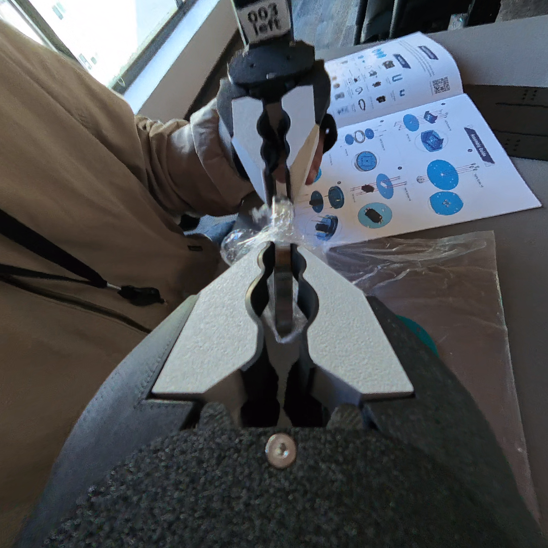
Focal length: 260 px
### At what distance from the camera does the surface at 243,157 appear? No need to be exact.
19 cm

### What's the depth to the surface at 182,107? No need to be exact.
190 cm

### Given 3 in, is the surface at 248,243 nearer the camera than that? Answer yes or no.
no

